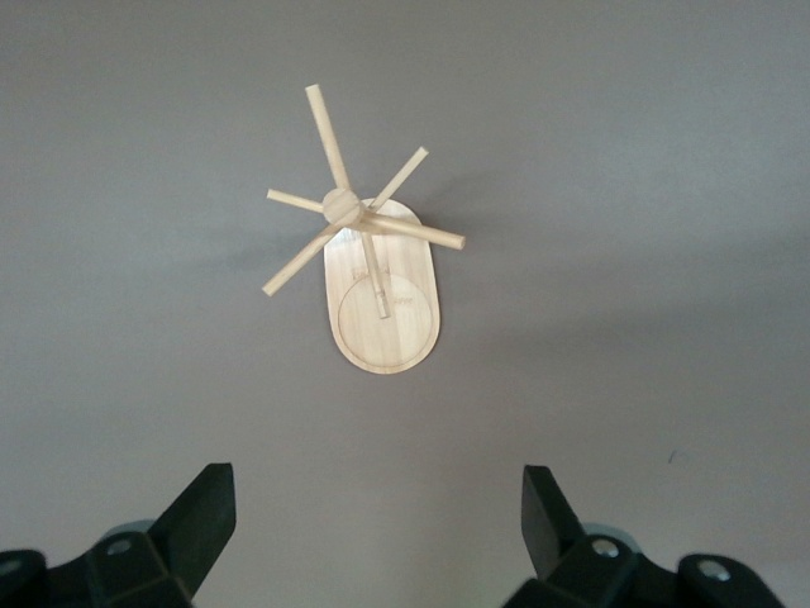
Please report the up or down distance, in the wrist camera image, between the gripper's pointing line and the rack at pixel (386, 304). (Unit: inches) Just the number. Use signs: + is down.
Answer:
-1.1
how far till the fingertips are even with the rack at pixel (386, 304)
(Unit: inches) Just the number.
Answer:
17.6
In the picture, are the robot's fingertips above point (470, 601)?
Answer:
yes
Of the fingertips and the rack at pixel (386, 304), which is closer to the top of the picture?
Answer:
the rack at pixel (386, 304)
